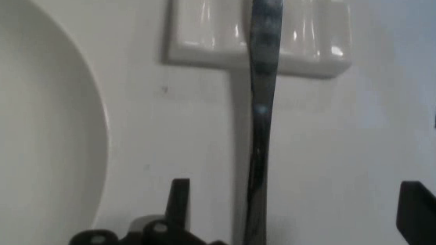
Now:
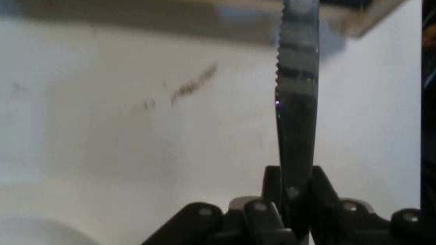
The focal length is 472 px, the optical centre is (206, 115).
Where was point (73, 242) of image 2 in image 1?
[8, 22]
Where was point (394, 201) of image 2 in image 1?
[411, 4]
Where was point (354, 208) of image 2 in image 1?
on the gripper
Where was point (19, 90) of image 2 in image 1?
out of view
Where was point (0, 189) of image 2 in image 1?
out of view
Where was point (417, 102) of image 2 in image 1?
out of view
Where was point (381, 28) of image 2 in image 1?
out of view
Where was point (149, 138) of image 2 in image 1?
out of view
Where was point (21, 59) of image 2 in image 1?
out of view
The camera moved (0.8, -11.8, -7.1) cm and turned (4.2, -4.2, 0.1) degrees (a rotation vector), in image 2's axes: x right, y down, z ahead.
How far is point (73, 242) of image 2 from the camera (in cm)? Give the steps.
In image 1: (8, 22)
Lens distortion: small
Corrected for the turn = (8, 22) rotated by (-4.2, 4.2, -0.1) degrees = (49, 60)
Shift in y = 60 - 242 = -182 px
Pixels from centre = 60 - 115 = -55 px
Depth = (focal length * move down - pixels from centre * move ahead) / shift = (472 * (-11.8) - (-55) * (-7.1)) / (-182) = (-5569.6 - 390.5) / (-182) = -5960.1 / (-182) = 32.7 cm
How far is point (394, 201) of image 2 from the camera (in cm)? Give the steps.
In image 1: (411, 4)
Lens distortion: small
Corrected for the turn = (411, 4) rotated by (-4.2, 4.2, -0.1) degrees = (450, 36)
Shift in y = 36 - 201 = -165 px
Pixels from centre = 36 - 115 = -79 px
Depth = (focal length * move down - pixels from centre * move ahead) / shift = (472 * (-11.8) - (-79) * (-7.1)) / (-165) = (-5569.6 - 560.9) / (-165) = -6130.5 / (-165) = 37.2 cm
